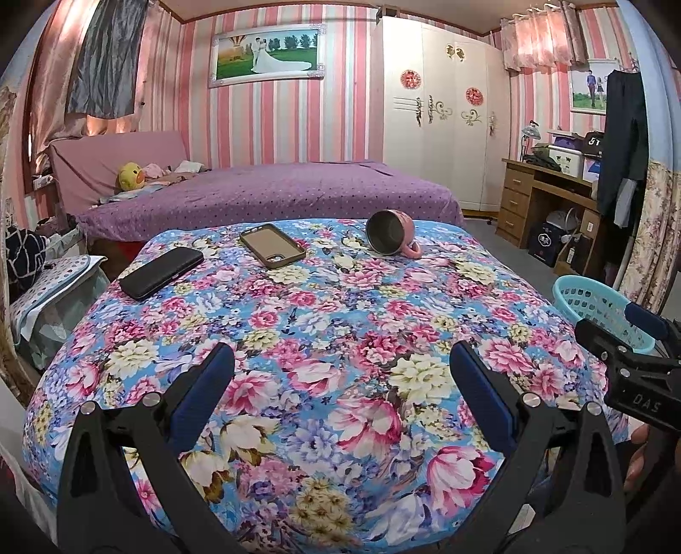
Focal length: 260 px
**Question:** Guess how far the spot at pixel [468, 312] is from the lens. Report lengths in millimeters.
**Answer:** Depth: 303 millimeters.

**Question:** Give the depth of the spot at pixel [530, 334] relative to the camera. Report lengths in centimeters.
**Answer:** Somewhere near 25.3 centimeters.

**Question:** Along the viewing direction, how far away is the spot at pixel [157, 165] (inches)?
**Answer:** About 71.8 inches from the camera.

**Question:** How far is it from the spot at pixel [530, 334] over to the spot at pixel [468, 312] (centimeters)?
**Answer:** Close to 8.9 centimeters.

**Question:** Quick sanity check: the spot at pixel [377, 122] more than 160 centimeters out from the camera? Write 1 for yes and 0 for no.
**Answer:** 1

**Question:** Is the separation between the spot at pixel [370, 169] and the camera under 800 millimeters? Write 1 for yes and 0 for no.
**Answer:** 0

